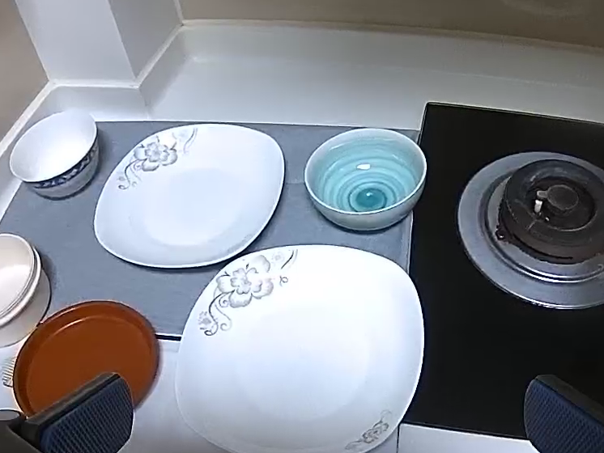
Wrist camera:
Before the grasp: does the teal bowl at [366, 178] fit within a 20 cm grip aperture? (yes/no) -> Yes.
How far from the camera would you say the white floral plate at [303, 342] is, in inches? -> It's 21.4 in away.
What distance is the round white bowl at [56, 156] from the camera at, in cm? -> Around 69.0 cm.
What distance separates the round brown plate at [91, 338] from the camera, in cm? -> Somewhere near 56.3 cm.
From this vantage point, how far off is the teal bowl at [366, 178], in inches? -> Depth: 25.5 in.
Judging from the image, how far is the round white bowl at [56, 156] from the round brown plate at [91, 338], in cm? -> Best guess: 25.6 cm.
